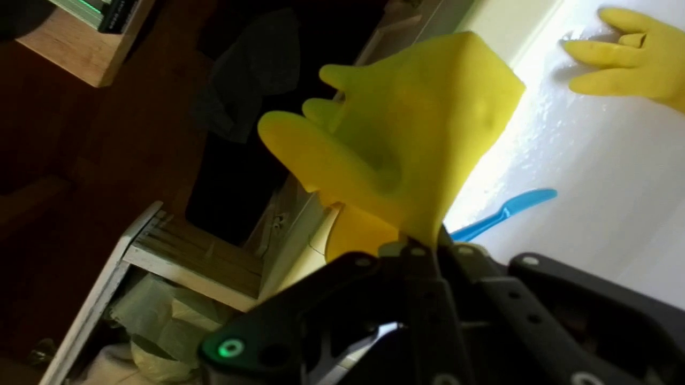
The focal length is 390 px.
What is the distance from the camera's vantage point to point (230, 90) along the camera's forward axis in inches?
40.06

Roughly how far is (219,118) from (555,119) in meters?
0.835

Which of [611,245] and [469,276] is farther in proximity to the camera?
[611,245]

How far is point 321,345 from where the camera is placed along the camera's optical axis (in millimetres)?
104

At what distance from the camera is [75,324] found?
439 mm

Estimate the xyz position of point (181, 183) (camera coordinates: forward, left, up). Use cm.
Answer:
(121.1, 50.5, 3.4)

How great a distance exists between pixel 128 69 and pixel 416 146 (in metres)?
1.179

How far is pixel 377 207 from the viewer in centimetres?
15.0

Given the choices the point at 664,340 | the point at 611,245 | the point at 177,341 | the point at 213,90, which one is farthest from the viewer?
the point at 213,90

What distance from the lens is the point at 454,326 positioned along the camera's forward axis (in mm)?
86

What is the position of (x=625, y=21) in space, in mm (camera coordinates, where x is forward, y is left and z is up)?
(455, -324, 201)

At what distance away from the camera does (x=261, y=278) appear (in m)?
0.508

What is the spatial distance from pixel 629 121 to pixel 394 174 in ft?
1.682

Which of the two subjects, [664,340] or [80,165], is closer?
[664,340]

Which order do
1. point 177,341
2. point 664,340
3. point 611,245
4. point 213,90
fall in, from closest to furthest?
point 664,340 < point 177,341 < point 611,245 < point 213,90

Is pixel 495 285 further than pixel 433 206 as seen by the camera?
No

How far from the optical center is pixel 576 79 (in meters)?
0.461

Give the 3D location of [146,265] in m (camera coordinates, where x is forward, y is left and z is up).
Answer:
(0.429, 0.217, -0.078)

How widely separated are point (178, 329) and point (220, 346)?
432mm

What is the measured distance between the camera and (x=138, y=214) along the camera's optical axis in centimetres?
123.1

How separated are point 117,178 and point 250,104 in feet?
1.628

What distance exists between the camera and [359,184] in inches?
5.93

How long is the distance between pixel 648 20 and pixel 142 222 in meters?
0.634
